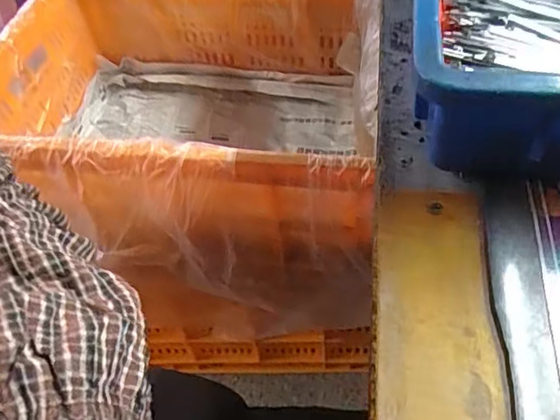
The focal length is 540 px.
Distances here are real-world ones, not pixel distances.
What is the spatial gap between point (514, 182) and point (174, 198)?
1.092 ft

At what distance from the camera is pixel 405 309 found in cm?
25.6

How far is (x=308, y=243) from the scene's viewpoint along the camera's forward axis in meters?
0.585

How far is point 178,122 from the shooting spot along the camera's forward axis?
80.3 centimetres

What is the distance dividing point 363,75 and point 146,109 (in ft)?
1.117

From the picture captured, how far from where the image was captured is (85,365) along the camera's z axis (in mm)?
217

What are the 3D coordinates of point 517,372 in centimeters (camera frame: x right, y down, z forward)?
(10.3, 7.1, 23.0)

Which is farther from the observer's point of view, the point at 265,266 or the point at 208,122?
the point at 208,122

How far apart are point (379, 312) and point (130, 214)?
39.5 centimetres

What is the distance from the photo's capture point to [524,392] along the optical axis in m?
0.224

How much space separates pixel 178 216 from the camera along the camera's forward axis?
554 millimetres

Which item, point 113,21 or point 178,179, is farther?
point 113,21

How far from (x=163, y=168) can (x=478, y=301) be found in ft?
1.109

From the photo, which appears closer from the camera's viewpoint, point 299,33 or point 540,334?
point 540,334

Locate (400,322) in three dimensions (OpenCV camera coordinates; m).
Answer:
(0.057, 0.053, 0.252)

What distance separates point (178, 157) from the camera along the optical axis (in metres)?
0.508

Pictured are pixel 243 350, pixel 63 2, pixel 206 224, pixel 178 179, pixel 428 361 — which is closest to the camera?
pixel 428 361

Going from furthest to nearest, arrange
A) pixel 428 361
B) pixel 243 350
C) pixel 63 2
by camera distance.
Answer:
pixel 243 350
pixel 63 2
pixel 428 361

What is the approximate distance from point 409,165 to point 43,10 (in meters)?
0.593

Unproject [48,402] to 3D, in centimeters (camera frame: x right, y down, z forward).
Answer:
(-8.2, 6.9, 20.2)

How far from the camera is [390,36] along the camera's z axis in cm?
41.5

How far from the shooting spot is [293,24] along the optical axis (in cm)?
75.9

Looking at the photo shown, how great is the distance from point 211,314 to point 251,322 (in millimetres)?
56
